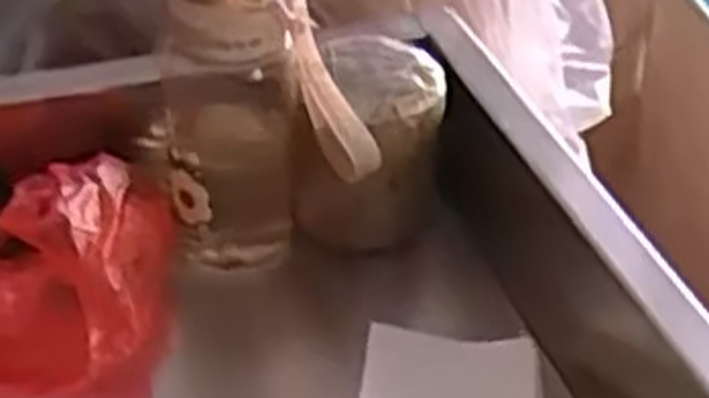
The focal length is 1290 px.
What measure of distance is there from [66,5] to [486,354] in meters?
0.482

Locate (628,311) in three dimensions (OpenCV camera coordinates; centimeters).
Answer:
(15.1, 6.2, 72.2)

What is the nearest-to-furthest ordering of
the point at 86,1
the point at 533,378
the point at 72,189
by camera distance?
the point at 533,378 → the point at 72,189 → the point at 86,1

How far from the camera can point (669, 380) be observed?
71.6 centimetres

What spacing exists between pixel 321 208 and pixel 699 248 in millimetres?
1156

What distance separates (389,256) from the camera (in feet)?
2.790

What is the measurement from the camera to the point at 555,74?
1.216 metres

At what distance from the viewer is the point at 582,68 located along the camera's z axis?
1202mm

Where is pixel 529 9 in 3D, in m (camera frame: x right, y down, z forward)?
(0.154, -0.168, 1.148)

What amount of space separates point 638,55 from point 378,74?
2.802ft

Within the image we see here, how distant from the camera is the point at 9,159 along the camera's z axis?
2.970 ft

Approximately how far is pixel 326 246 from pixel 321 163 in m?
0.058

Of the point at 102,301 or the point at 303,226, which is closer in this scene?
the point at 102,301

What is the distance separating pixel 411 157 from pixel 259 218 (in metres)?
0.118

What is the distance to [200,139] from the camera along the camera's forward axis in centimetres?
86.2

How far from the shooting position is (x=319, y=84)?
2.557 ft

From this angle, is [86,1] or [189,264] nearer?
[189,264]

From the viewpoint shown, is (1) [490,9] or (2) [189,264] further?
(1) [490,9]

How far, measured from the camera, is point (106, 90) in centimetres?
83.7

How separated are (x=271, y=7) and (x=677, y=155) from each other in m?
1.126

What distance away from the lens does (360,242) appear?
85.6cm

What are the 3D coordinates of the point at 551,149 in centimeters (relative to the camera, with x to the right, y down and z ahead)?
(12.7, -3.2, 84.2)

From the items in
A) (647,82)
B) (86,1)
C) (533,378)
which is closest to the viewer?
(533,378)
